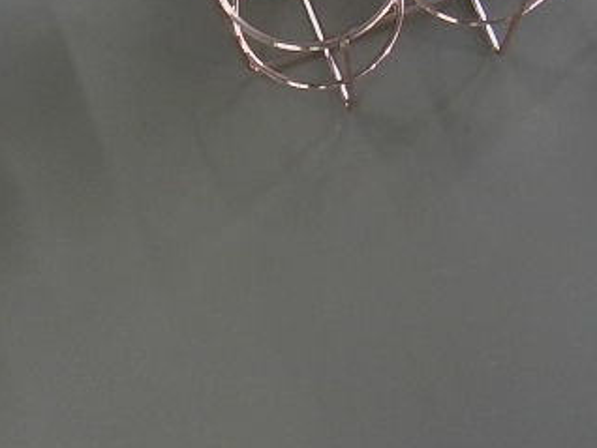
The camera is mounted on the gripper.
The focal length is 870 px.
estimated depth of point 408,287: 47 cm
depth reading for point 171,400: 47 cm
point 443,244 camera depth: 47 cm
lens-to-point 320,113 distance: 49 cm
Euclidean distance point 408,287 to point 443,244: 3 cm
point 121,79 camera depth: 50 cm
